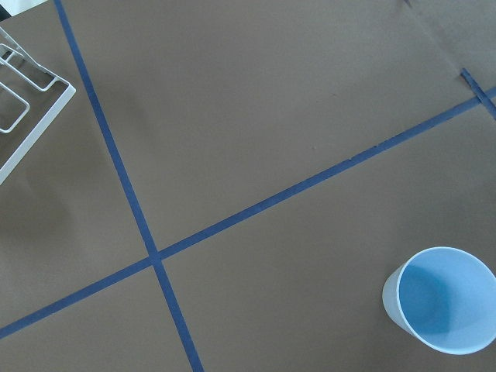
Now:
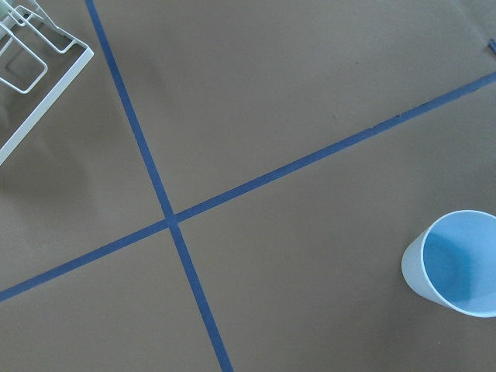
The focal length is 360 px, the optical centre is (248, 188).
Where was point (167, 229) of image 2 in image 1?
[151, 267]
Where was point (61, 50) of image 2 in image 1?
[43, 88]
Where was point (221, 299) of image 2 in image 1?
[206, 337]
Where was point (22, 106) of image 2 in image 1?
[3, 146]
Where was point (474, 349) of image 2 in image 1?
out of view
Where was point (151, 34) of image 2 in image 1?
[132, 70]
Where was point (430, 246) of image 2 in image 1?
[410, 278]
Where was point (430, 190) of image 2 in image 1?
[409, 220]
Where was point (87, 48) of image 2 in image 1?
[69, 85]
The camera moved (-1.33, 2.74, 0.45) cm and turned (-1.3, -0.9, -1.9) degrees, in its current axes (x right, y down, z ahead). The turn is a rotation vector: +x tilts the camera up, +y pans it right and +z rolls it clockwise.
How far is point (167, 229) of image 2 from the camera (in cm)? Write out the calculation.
Match in image 1: (151, 267)
Lens distortion: small
With the camera's turn undone = (151, 267) rotated by (1.3, 0.9, 1.9) degrees = (155, 255)
Disparity in y = 255 − 229 = 26 px
Pixels from centre = 255 − 188 = 67 px
Depth = (focal length × move down − pixels from centre × move ahead) / disparity = (360 × 2.74 − 67 × 0.45) / 26 = (986.4 − 30.15) / 26 = 956.25 / 26 = 36.8 cm
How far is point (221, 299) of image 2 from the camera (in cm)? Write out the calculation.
Match in image 1: (206, 337)
Lens distortion: small
With the camera's turn undone = (206, 337) rotated by (1.3, 0.9, 1.9) degrees = (207, 326)
Disparity in y = 326 − 299 = 27 px
Pixels from centre = 326 − 188 = 138 px
Depth = (focal length × move down − pixels from centre × move ahead) / disparity = (360 × 2.74 − 138 × 0.45) / 27 = (986.4 − 62.1) / 27 = 924.3 / 27 = 34.2 cm
